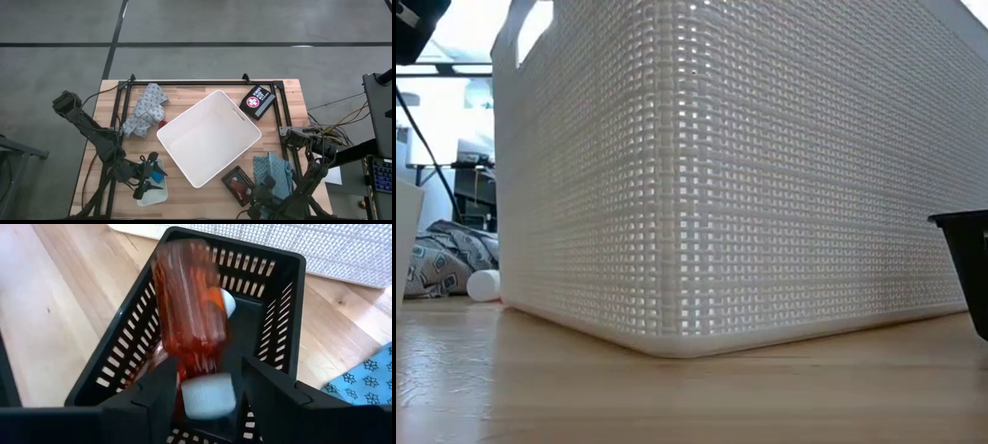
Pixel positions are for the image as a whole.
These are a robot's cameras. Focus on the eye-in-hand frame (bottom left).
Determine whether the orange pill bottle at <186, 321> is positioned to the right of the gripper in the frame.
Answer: no
